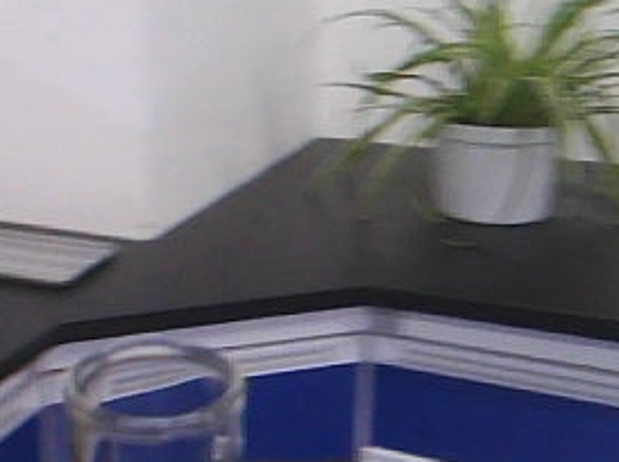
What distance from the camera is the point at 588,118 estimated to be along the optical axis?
150.8 cm

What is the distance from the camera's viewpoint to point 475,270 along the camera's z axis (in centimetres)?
131.1

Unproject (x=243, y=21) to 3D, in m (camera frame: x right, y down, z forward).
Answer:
(-0.093, -0.295, 1.590)

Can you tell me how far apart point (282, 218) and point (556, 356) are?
41.8 cm

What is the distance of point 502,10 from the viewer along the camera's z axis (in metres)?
1.505

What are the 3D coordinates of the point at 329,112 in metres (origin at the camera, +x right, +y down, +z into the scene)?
(0.034, -0.205, 1.966)

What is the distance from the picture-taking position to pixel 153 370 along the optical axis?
11.0 centimetres

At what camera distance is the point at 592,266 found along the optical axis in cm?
134.5

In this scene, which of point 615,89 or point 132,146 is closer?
point 132,146

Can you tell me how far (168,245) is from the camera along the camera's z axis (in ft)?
4.466

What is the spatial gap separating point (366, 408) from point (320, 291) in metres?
0.180

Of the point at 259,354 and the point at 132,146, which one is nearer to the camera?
the point at 259,354

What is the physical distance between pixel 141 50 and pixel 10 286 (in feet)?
1.050

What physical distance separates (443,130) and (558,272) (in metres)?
0.264

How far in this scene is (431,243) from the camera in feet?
4.628

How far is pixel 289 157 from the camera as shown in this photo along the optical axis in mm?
1815

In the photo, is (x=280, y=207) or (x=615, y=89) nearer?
(x=280, y=207)

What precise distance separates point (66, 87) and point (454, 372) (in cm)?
56.6

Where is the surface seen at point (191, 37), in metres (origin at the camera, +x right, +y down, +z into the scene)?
(-0.149, -0.247, 1.429)

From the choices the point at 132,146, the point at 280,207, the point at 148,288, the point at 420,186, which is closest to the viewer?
the point at 148,288

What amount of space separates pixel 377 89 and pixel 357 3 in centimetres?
41.7

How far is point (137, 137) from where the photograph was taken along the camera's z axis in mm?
1338

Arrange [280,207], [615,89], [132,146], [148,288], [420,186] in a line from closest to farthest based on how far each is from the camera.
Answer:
[148,288] < [132,146] < [280,207] < [420,186] < [615,89]
